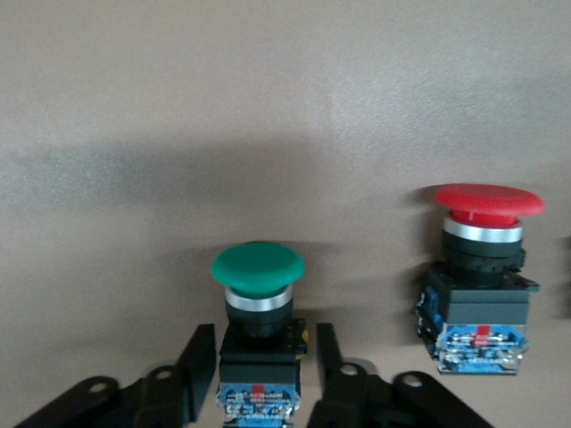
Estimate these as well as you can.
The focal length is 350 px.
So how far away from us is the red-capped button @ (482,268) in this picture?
13.5 centimeters
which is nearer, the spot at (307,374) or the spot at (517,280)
the spot at (517,280)
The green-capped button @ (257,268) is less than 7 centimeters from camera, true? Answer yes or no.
no
